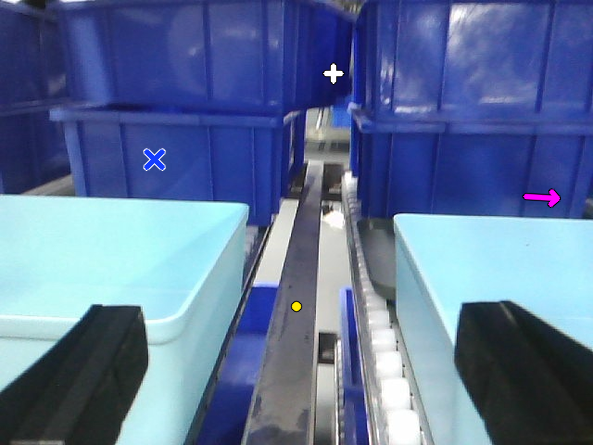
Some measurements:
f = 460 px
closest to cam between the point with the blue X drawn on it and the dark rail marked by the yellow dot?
the dark rail marked by the yellow dot

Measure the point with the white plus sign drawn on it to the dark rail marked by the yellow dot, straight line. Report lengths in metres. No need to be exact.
0.71 m

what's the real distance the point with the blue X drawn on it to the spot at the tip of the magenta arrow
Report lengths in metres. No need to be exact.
0.58 m

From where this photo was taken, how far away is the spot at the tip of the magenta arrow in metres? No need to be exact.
0.66 m

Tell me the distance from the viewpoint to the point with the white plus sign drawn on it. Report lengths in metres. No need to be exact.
1.04 m

